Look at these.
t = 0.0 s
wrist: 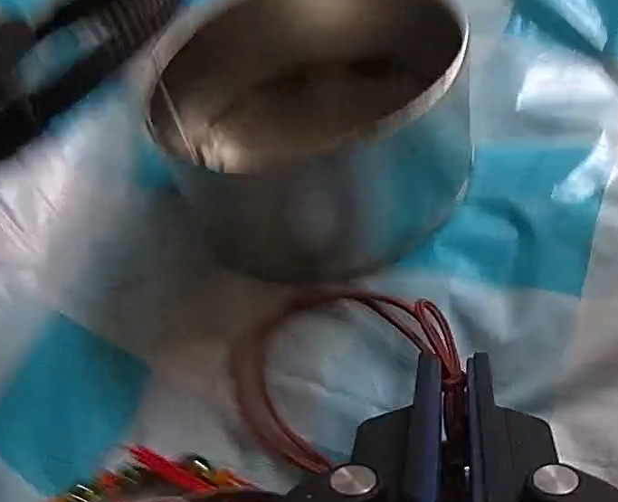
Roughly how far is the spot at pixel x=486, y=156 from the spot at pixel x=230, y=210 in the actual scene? Best guess: 8.3 cm.
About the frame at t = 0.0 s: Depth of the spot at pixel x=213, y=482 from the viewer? The camera is 13.3 cm from the spot at pixel x=213, y=482.
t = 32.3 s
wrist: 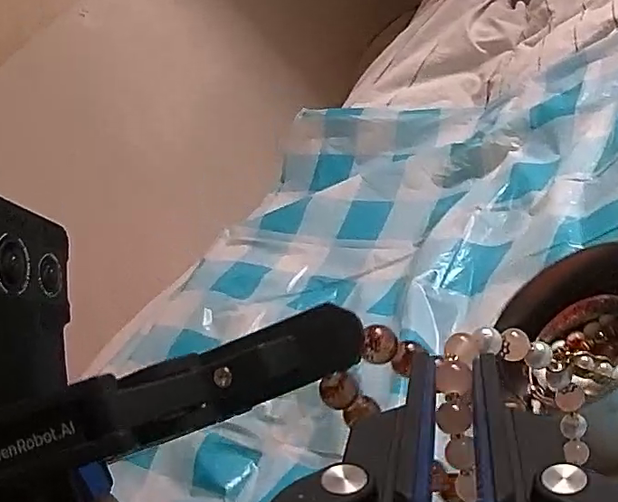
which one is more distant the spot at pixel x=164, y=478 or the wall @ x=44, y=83 The wall @ x=44, y=83 is farther.
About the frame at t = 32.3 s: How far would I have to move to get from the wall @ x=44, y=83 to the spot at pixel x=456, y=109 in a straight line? Looks like 72.7 cm.
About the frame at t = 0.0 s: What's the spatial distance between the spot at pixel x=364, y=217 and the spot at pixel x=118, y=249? 10.1 cm
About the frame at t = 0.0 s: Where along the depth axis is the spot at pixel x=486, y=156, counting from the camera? Close to 16.8 cm.
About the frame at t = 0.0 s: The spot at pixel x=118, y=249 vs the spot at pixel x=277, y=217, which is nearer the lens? The spot at pixel x=277, y=217, by the look of it.
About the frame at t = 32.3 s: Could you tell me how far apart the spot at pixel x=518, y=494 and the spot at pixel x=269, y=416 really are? Close to 42.4 cm.
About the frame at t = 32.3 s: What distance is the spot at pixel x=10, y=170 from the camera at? It's about 85.7 cm away.
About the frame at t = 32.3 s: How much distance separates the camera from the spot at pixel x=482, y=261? 40.4 cm or so.
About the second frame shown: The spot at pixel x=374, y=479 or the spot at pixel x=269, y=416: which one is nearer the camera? The spot at pixel x=374, y=479 is closer.
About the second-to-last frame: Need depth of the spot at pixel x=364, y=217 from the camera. Estimated at 14.2 cm.
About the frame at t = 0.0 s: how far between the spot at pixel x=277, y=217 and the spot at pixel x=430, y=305 Roughly 4.6 cm.
